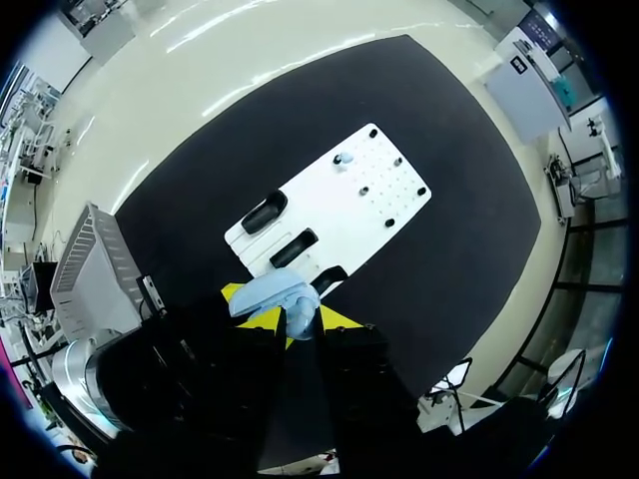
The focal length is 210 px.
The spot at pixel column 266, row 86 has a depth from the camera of 31.3 centimetres.
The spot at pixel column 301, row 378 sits 27.8 centimetres from the camera.
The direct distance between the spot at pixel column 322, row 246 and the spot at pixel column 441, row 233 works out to 20.7 centimetres.
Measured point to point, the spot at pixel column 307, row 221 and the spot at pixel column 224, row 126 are 21.5 centimetres apart.
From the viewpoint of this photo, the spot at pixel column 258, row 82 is 31.6 centimetres away.
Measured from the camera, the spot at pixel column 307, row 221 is 29.2 centimetres away.
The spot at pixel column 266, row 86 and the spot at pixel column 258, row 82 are 2.4 centimetres apart.
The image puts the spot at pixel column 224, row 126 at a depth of 30.4 centimetres.
